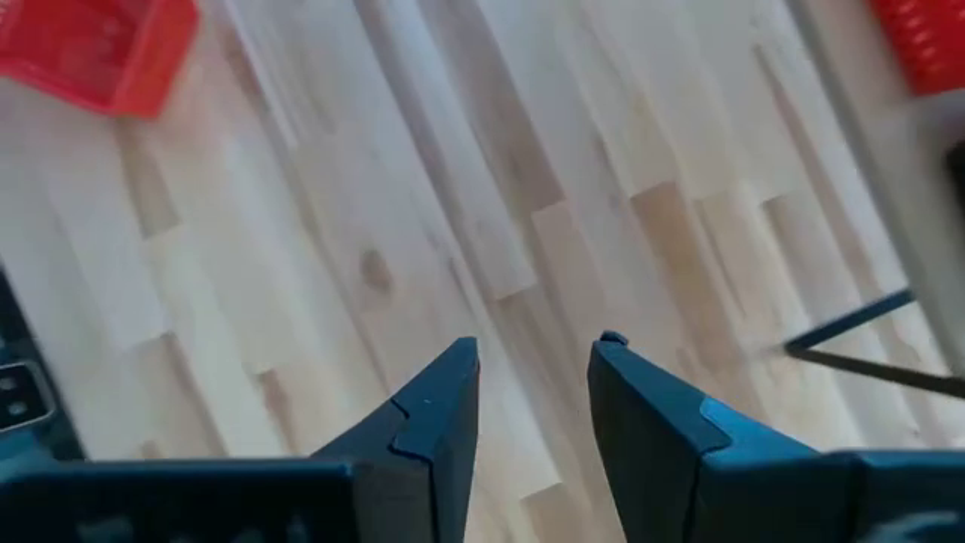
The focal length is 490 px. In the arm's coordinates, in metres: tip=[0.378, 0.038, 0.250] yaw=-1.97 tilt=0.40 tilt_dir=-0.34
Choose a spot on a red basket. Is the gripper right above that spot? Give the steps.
Red basket: at (95, 50)
Where the gripper would land: (513, 310)
Offset right in the picture ~ -0.311 m
Offset up in the picture ~ 0.191 m
Picture right, in the arm's axes = (cos(yaw), sin(yaw)) = (cos(-1.97), sin(-1.97)) = (-0.389, -0.921)
Picture up, in the arm's axes = (-sin(yaw), cos(yaw)) = (0.921, -0.389)
Move = offset right * picture right + offset up * picture up = -0.311 * (-0.389, -0.921) + 0.191 * (0.921, -0.389) = (0.297, 0.212) m
Target = tip + move = (0.378, 0.038) + (0.297, 0.212) = (0.675, 0.250) m
Distance to move = sqrt(0.297**2 + 0.212**2) = 0.365 m
Lined up (within 0.02 m)? 0.365 >= 0.02, so no
